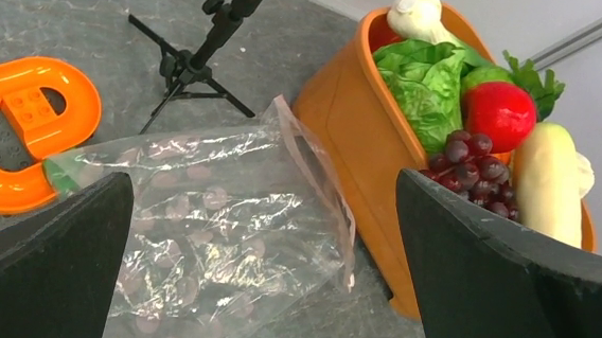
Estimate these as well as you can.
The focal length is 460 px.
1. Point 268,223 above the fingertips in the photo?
no
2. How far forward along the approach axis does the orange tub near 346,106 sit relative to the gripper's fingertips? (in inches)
~10.4 in
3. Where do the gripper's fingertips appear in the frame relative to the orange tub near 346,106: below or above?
below
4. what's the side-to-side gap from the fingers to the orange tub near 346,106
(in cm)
right: 9.2 cm
